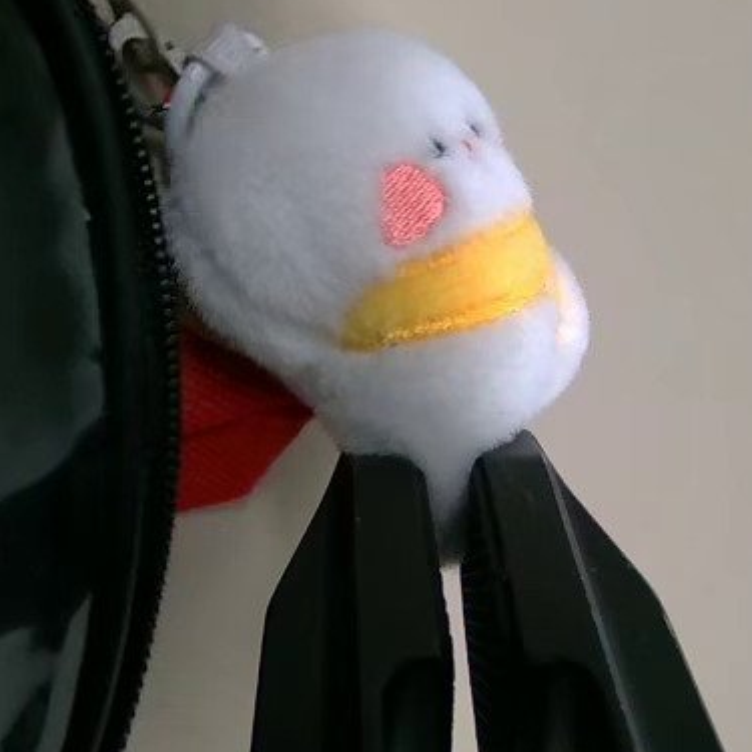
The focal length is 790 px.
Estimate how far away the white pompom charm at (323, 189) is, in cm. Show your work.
Real size: about 5.5 cm
Endpoints: (192, 63), (547, 405)
Size in the image = sqrt((547 - 192)^2 + (405 - 63)^2) = 493 px
Distance = focal length * real size / size in the image = 790 * 5.5 / 493 = 8.8 cm
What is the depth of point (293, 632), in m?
0.067
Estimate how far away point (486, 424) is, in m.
0.082
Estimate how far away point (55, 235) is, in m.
0.085
